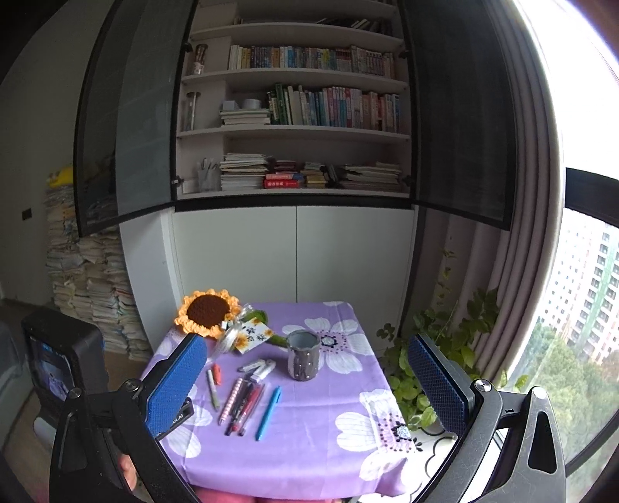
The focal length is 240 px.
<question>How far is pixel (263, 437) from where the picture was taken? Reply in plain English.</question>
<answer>The range from the camera to pixel (263, 437) is 0.352 m.</answer>
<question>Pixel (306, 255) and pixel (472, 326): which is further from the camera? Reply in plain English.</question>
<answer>When pixel (306, 255) and pixel (472, 326) are compared by camera distance, the farther is pixel (306, 255).</answer>
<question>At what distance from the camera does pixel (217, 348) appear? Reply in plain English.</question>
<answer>Pixel (217, 348) is at a depth of 0.551 m.</answer>
